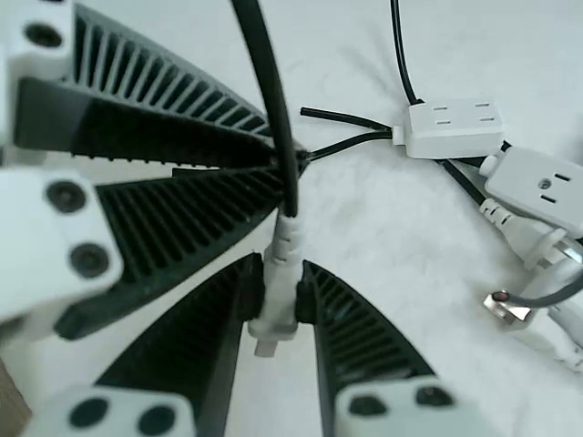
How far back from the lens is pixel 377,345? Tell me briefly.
Roughly 9.4cm.
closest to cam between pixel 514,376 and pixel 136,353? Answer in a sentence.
Pixel 136,353 is nearer the lens.
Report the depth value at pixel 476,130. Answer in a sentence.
The depth is 21.9cm.
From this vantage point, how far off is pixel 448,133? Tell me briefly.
About 22.2cm from the camera.
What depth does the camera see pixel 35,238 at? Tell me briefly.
Approximately 7.3cm.
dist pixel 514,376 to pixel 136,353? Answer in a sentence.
The distance is about 17.2cm.
